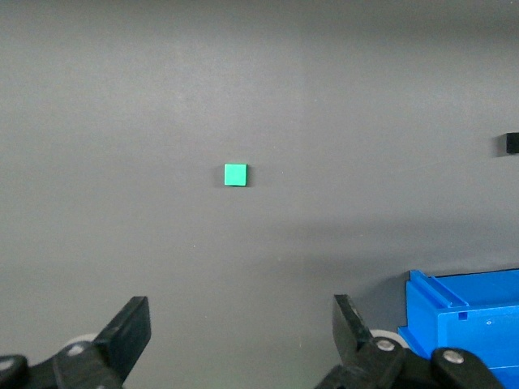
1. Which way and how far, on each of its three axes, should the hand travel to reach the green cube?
The green cube is 0.035 meters to the left, 0.066 meters up and 0.373 meters forward.
